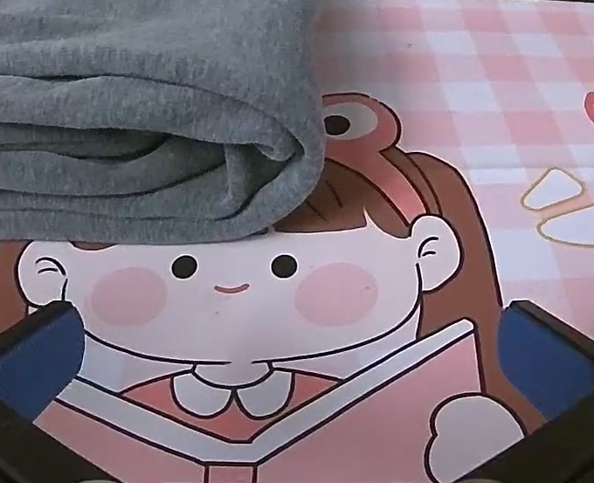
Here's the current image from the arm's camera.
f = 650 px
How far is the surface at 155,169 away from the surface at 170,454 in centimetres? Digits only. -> 10.4
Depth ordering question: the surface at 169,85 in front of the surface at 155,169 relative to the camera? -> Yes.
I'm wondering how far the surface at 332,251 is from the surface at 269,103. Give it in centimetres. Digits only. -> 6.6
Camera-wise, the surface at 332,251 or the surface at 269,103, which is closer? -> surface at 269,103
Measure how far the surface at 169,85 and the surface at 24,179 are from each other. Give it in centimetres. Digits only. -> 7.2
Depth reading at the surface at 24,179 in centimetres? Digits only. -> 23.0
